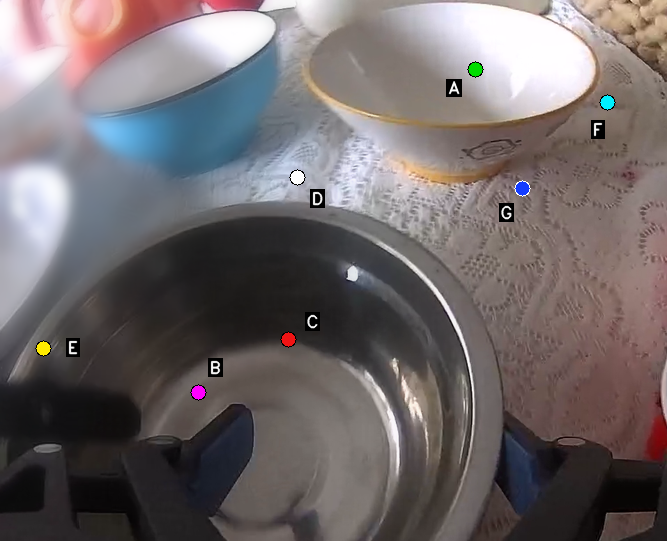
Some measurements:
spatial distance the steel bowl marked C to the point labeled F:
10 inches
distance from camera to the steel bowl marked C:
7 inches
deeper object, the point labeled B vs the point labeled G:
The point labeled G
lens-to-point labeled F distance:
12 inches
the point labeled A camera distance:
12 inches
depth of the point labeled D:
12 inches
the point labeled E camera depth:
6 inches
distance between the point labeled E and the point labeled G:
9 inches
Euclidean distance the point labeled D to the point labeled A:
5 inches
